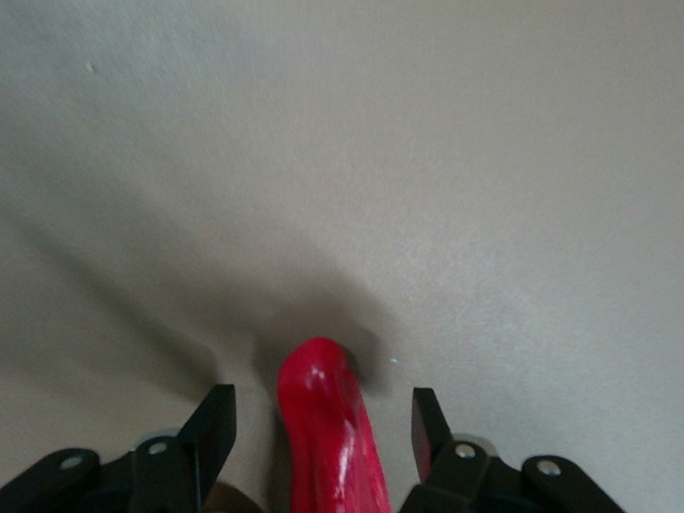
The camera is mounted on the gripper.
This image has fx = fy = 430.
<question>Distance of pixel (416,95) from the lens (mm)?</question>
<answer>Roughly 154 mm from the viewpoint.</answer>
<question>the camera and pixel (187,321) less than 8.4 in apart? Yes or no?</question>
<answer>yes</answer>
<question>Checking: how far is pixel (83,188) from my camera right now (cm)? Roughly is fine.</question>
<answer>It's about 15 cm away.</answer>
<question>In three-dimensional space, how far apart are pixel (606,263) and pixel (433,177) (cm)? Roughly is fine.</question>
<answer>Roughly 8 cm.</answer>
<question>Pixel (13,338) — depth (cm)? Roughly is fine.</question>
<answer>Somewhere near 15 cm.</answer>
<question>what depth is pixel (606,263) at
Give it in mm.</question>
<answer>I'd say 174 mm.</answer>
